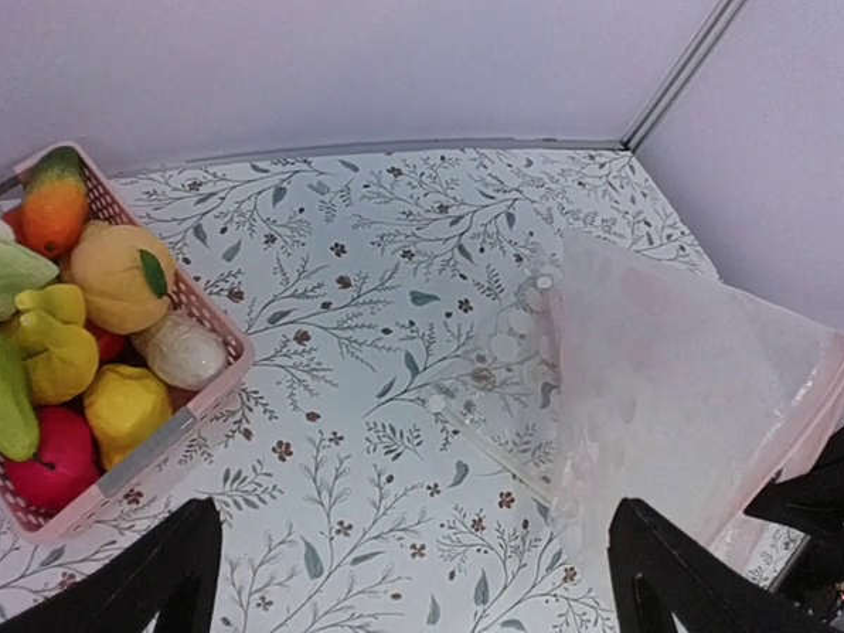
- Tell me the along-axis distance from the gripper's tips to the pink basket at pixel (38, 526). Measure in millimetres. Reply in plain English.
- About 65 millimetres along the axis.
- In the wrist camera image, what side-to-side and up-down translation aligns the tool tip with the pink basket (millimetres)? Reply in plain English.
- 235 millimetres to the left and 140 millimetres down should do it.
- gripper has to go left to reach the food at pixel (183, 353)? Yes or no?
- yes
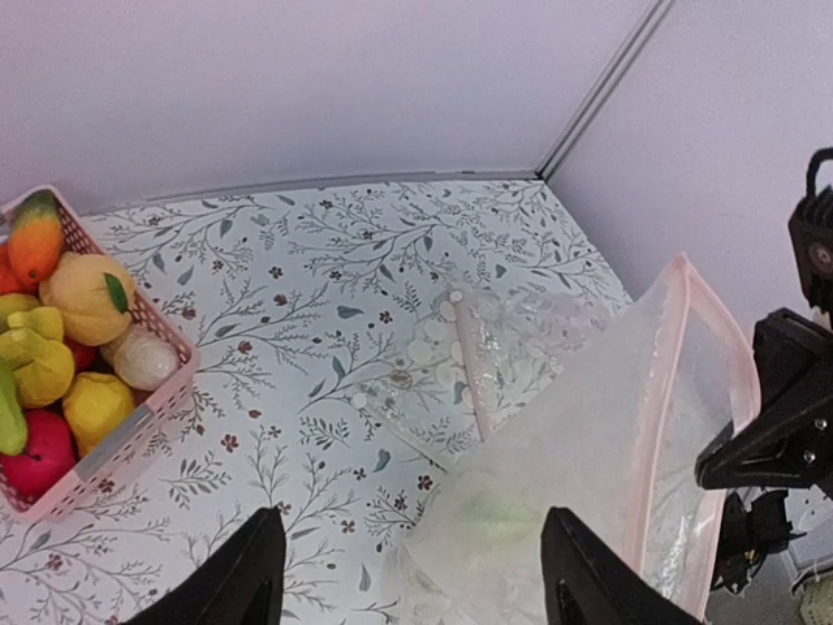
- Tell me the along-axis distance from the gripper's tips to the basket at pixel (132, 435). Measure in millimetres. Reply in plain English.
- About 151 millimetres along the axis.
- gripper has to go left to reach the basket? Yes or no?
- yes
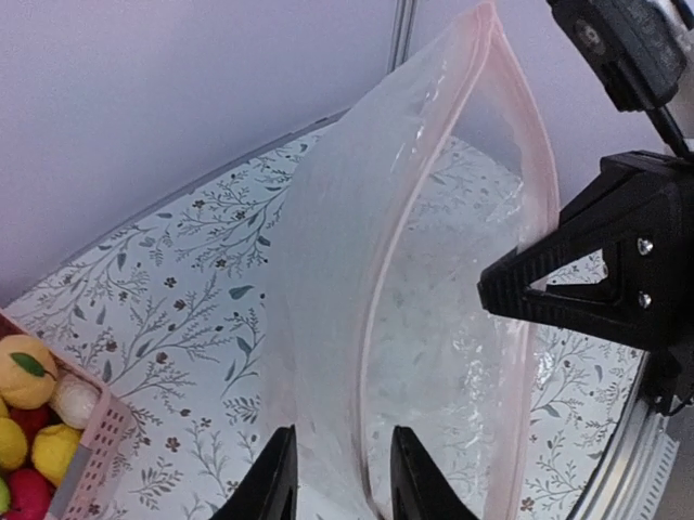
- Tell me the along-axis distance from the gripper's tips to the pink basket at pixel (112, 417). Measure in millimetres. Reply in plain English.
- About 138 millimetres along the axis.
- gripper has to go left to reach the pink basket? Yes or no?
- yes
